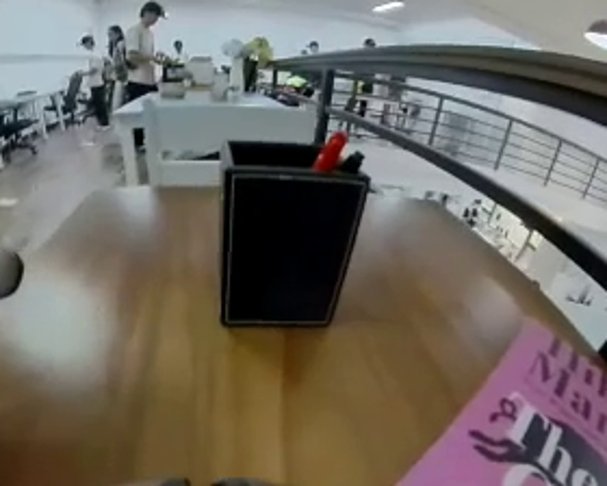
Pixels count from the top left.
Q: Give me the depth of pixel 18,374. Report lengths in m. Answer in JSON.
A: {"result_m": 0.148}
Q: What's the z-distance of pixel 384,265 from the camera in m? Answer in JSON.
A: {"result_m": 0.364}
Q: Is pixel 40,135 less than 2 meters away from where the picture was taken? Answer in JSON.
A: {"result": false}
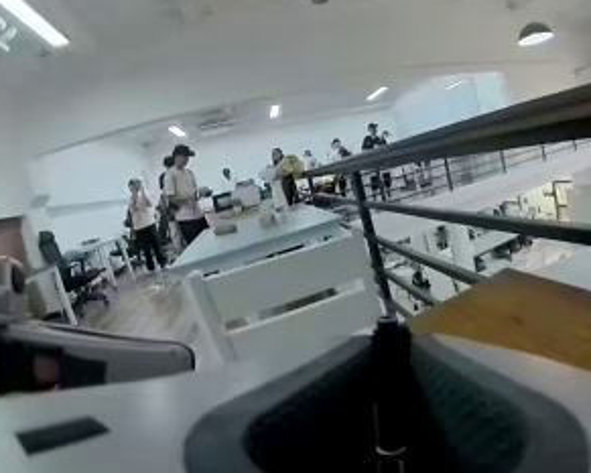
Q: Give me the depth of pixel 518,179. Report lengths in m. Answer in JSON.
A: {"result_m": 3.864}
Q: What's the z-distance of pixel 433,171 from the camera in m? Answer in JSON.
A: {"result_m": 4.413}
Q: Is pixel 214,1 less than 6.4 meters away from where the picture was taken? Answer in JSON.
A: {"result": true}
